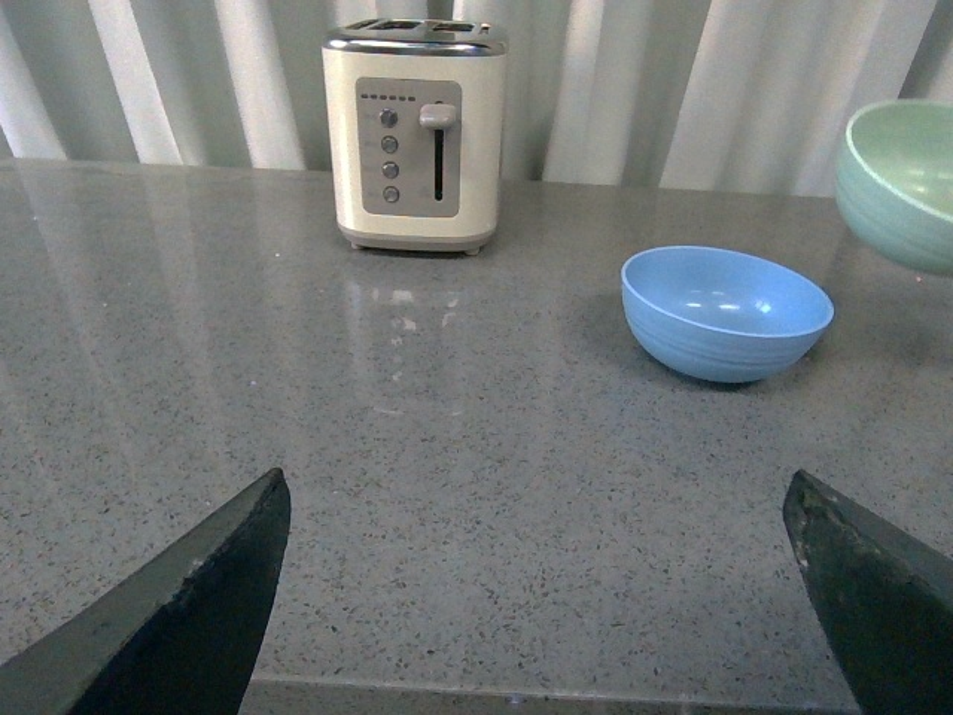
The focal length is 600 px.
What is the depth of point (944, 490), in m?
0.319
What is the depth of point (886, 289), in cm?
54.1
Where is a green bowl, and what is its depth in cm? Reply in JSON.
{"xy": [895, 160], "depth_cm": 41.0}
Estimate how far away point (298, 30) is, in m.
0.712
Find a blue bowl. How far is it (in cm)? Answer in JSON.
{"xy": [725, 316], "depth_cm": 44.5}
